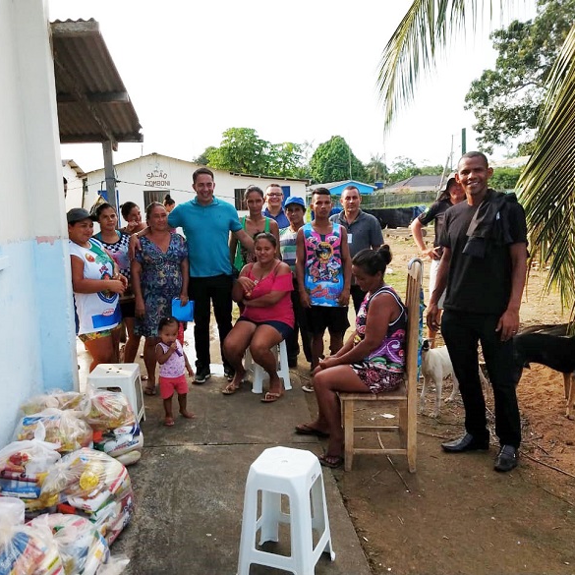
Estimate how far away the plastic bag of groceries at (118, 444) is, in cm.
318.4
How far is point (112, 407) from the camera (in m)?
3.177
